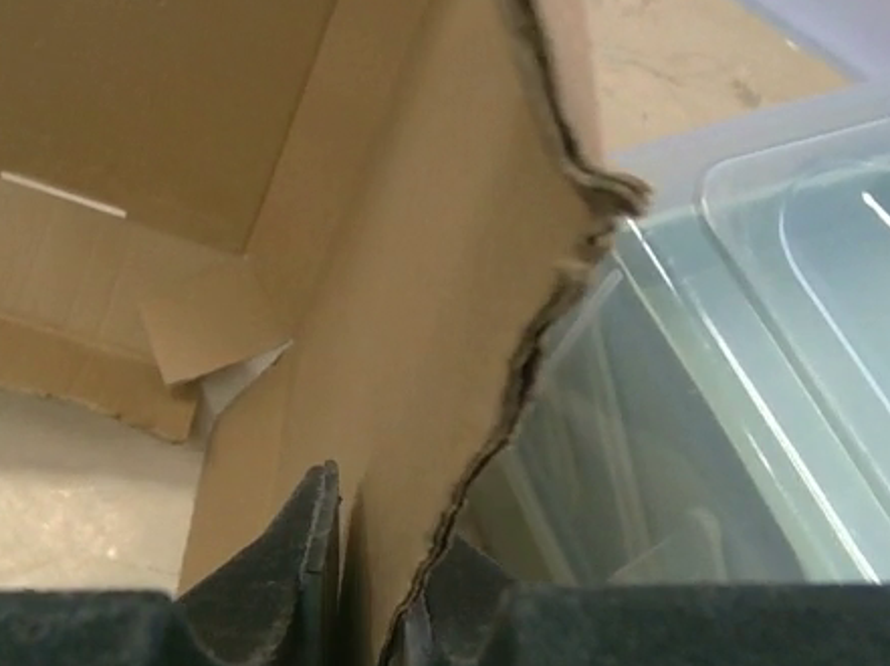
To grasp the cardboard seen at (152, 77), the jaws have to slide left.
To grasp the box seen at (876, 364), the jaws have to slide right.
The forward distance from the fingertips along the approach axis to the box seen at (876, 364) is 5 centimeters.
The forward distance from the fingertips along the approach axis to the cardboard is 24 centimeters.
